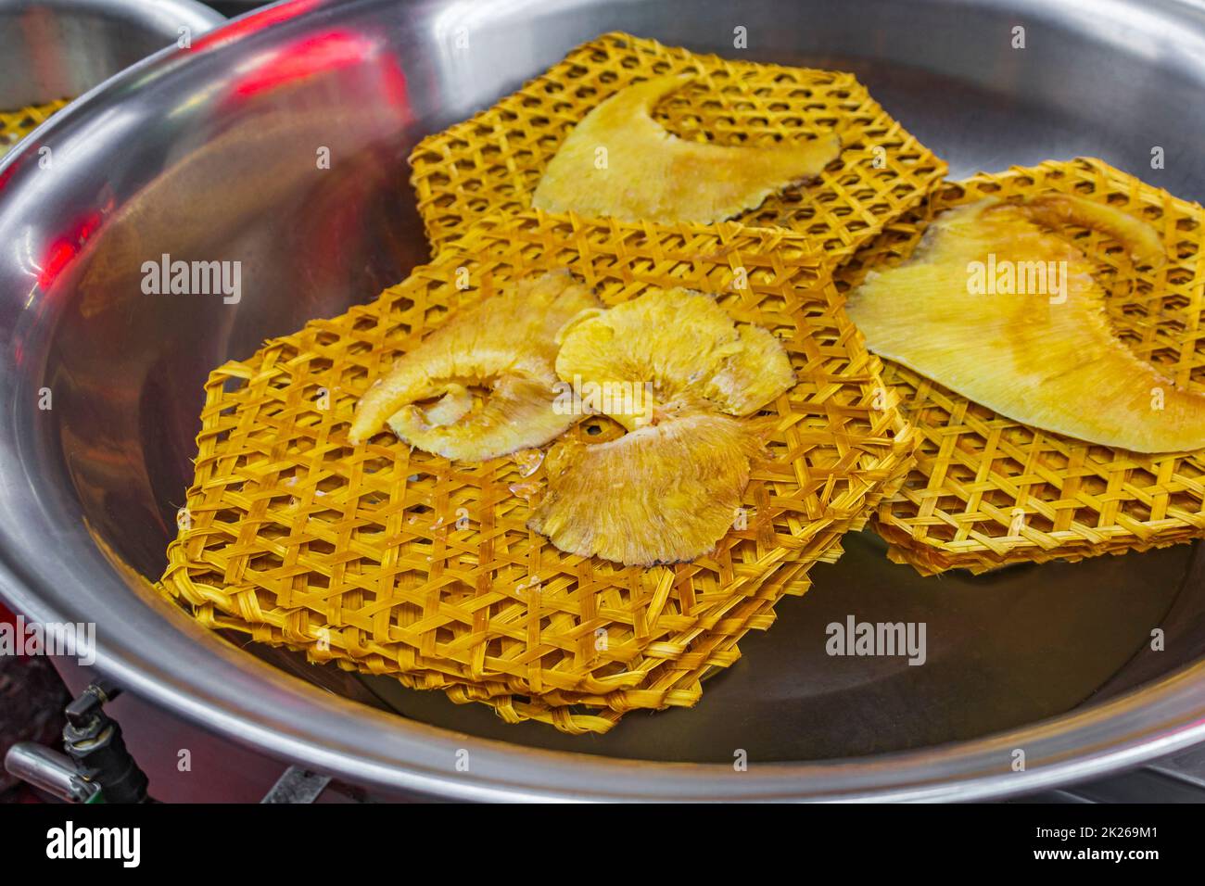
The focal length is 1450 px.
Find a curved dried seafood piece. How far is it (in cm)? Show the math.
Location: (666, 165)
Edge pixels: (549, 165), (835, 158)
Span in pixels = √((835 − 549)² + (165 − 158)²) = 286 px
True span ≈ 11.6 cm
Distance = focal length × true span / span in pixels = 1450 × 11.6 / 286 = 58.8 cm
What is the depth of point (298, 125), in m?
0.613
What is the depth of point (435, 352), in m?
0.516
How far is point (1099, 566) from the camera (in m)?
0.500
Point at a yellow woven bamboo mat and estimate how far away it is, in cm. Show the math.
Location: (464, 525)
Edge pixels: (169, 561), (880, 392)
Span in pixels = √((880 − 169)² + (561 − 392)²) = 731 px
True span ≈ 23.9 cm
Distance = focal length × true span / span in pixels = 1450 × 23.9 / 731 = 47.4 cm
